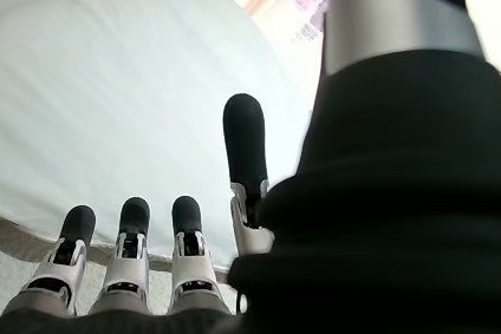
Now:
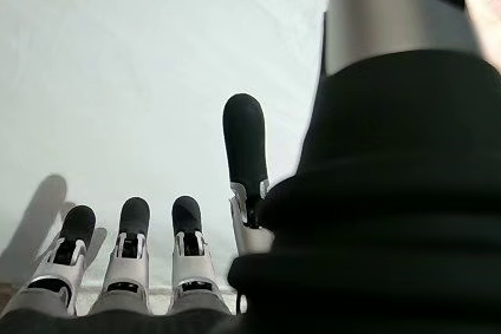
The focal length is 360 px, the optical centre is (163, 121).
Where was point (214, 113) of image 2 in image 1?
hidden
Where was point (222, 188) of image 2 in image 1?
hidden
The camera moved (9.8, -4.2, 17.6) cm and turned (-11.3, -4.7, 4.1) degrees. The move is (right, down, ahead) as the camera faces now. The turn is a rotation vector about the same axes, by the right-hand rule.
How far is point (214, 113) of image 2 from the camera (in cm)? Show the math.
Match in image 1: hidden, so can't triangulate
Estimated depth ≈ 36.8 cm
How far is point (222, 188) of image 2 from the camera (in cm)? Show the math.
Match in image 1: hidden, so can't triangulate
Estimated depth ≈ 31.3 cm
